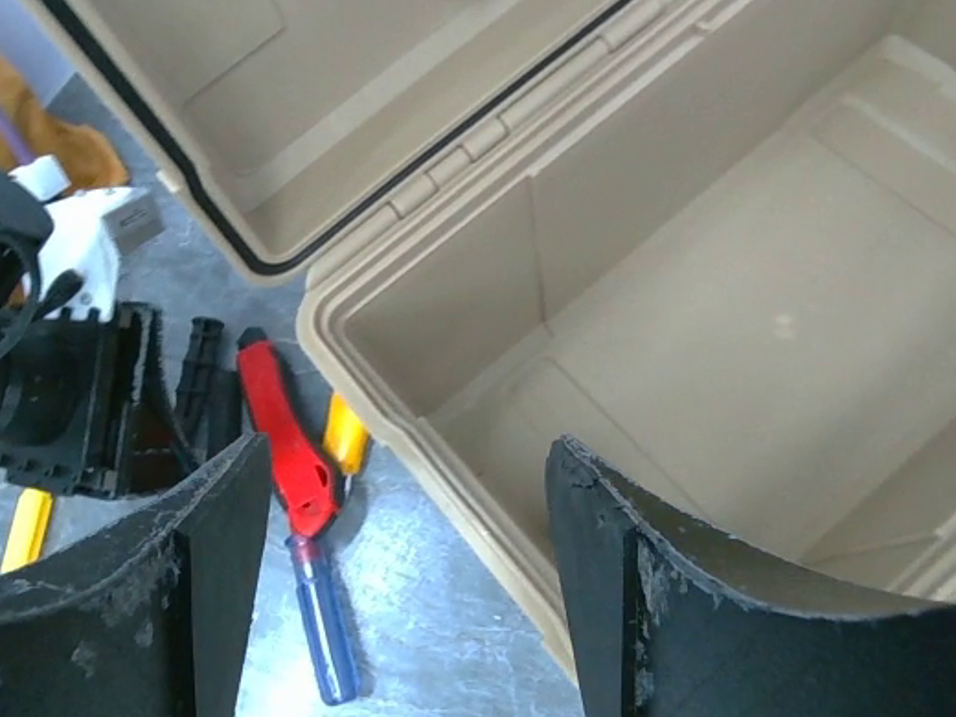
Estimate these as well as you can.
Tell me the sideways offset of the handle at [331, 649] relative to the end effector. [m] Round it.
left by 0.04
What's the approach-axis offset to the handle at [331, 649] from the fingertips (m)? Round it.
0.05
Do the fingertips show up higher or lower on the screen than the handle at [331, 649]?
higher
